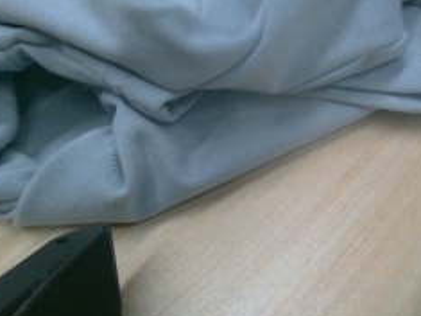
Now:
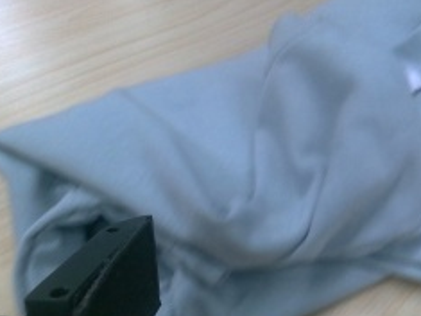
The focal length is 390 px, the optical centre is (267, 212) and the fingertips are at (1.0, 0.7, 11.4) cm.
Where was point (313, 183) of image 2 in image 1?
out of view
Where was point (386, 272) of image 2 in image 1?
[364, 108]
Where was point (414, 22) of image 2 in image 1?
out of view
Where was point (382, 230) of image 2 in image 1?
[353, 42]
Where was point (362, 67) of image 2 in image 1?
out of view
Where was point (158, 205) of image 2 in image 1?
[80, 17]
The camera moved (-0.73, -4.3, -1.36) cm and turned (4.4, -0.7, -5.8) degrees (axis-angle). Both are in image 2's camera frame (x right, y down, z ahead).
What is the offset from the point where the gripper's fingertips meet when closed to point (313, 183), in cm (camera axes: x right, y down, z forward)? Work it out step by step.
Match in image 1: out of view, so can't triangulate
Depth by eye ≈ 10.3 cm
Right of the camera = (x − centre x) × depth ÷ focal length = (313 − 267) × 10.3 ÷ 390 = 1.2 cm
Down from the camera = (y − centre y) × depth ÷ focal length = (183 − 212) × 10.3 ÷ 390 = -0.8 cm
From the fingertips = (right, down, depth) − fingertips = (1.2, -0.8, 10.3) − (1.0, 0.7, 11.4) = (0.2, -1.5, -1.1) cm
Between the fingers? maybe
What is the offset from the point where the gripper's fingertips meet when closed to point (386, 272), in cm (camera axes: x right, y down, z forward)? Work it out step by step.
Match in image 1: (364, 108)
Lens distortion: small
With the camera's turn undone = (364, 108) rotated by (-4.4, 0.7, 5.8) degrees = (376, 150)
Shift in y = 150 − 272 = -122 px
Pixels from centre = 150 − 212 = -62 px
Depth = (focal length × move down − pixels from centre × move ahead) ÷ shift = (390 × (-4.3) − (-62) × (-1.36)) ÷ (-122) = (-1677 − 84.32) ÷ (-122) = -1761.32 ÷ (-122) = 14.4 cm
Right of the camera = (x − centre x) × depth ÷ focal length = (386 − 267) × 14.4 ÷ 390 = 4.4 cm
Down from the camera = (y − centre y) × depth ÷ focal length = (272 − 212) × 14.4 ÷ 390 = 2.2 cm
From the fingertips = (right, down, depth) − fingertips = (4.4, 2.2, 14.4) − (1.0, 0.7, 11.4) = (3.4, 1.5, 3.0) cm
Between the fingers? no
